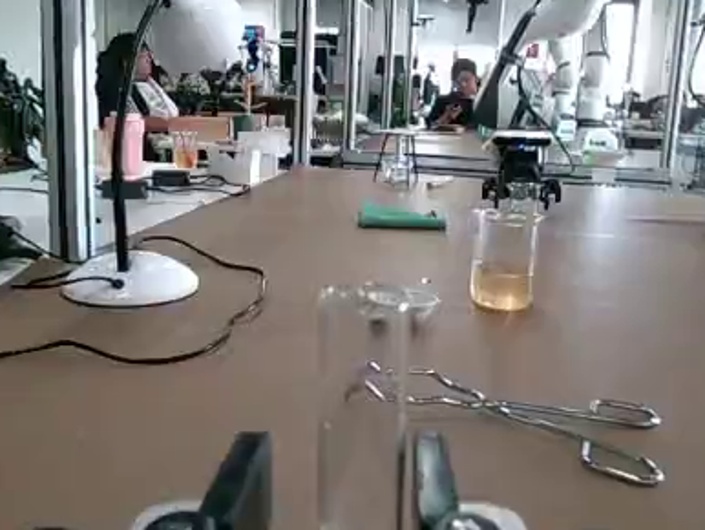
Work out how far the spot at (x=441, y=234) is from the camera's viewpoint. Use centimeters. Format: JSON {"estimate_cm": 113.6}
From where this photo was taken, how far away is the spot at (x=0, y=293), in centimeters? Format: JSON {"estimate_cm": 74.6}
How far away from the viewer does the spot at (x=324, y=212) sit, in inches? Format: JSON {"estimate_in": 51.6}
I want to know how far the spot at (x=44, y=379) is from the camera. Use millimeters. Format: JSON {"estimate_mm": 538}
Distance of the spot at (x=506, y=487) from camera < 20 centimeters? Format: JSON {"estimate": false}
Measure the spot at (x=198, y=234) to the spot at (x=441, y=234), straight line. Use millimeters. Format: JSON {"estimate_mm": 378}
